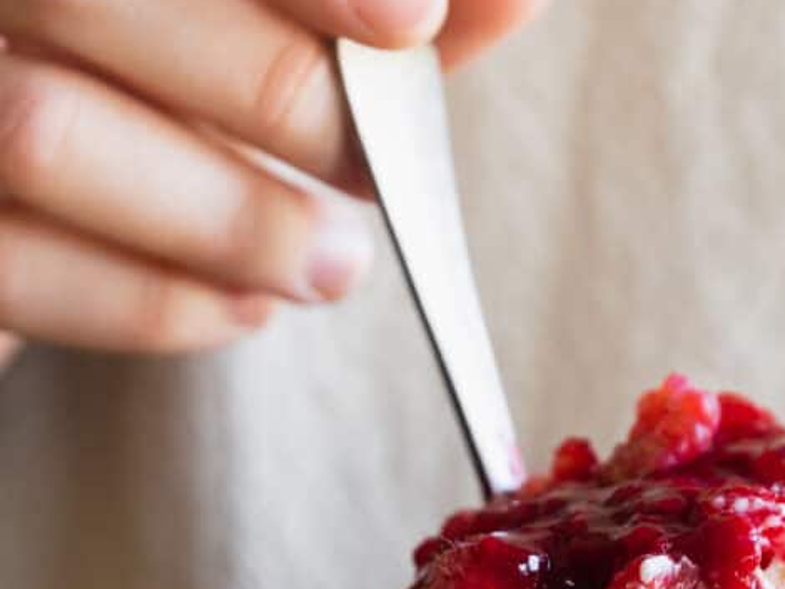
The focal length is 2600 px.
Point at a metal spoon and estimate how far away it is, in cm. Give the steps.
Position in the image: (433, 236)
Opposite edges: (378, 52), (505, 489)
Span in pixels = √((505 - 378)² + (489 - 52)²) = 455 px
True span ≈ 6.9 cm
Depth = focal length · true span / span in pixels = 2600 · 6.9 / 455 = 39.4 cm
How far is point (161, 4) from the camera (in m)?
0.384
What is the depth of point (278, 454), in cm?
49.7
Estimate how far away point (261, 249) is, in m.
0.417
